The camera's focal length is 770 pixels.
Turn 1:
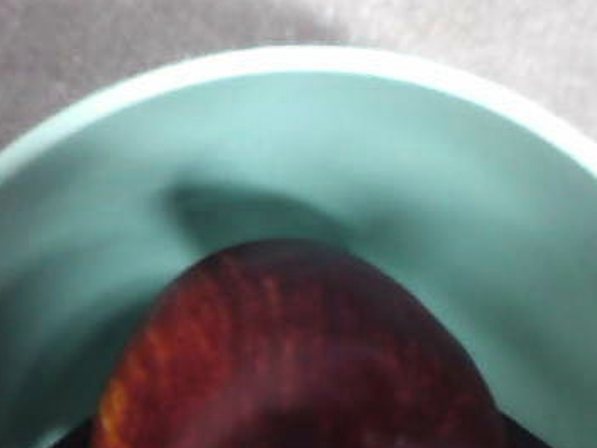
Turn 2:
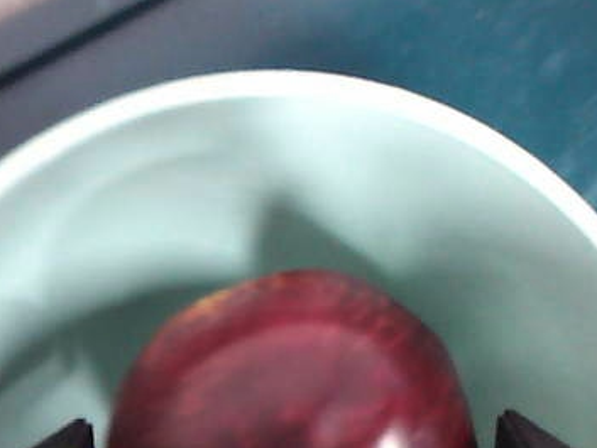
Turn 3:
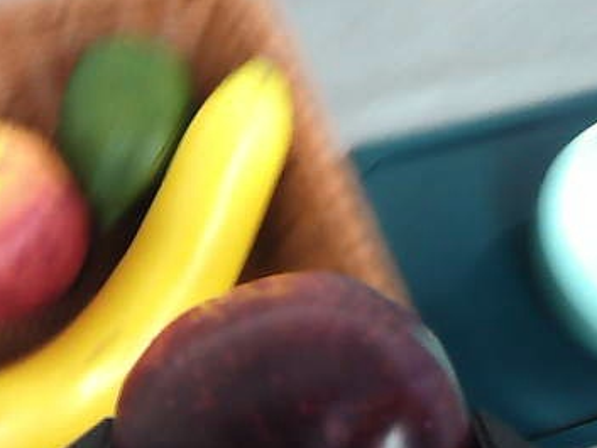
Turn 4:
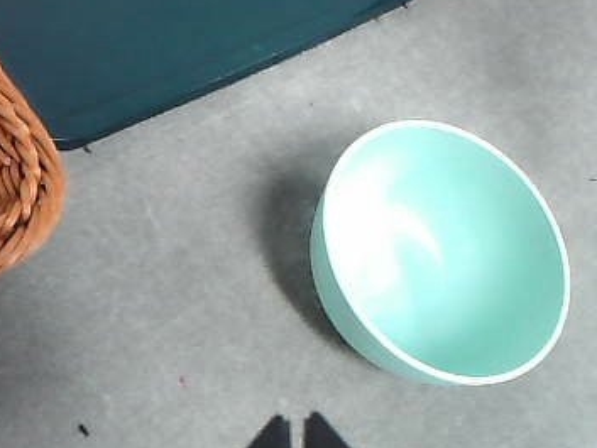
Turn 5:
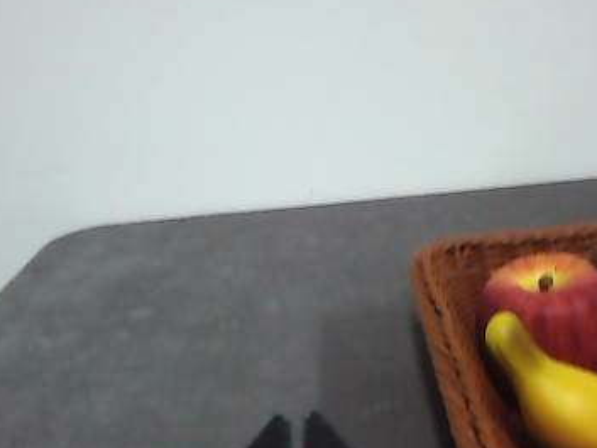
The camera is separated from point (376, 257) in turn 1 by 0.152 m.
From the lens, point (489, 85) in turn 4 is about 0.456 m away.
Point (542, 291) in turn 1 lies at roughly 0.128 m from the camera.
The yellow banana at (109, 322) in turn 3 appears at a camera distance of 0.277 m.
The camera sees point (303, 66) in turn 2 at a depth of 0.170 m.
